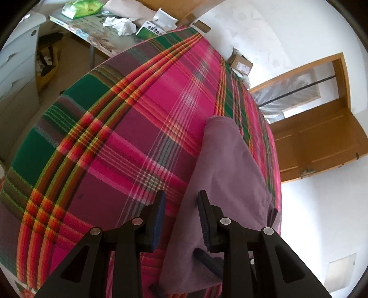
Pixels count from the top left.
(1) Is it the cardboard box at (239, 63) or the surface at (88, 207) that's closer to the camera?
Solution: The surface at (88, 207).
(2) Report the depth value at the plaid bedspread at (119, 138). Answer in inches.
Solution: 4.7in.
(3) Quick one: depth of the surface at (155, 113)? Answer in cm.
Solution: 15.7cm.
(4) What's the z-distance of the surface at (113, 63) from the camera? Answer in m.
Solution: 0.131m.
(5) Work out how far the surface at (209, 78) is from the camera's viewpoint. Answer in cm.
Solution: 29.7cm.
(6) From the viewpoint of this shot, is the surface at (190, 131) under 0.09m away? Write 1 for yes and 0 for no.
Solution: 0
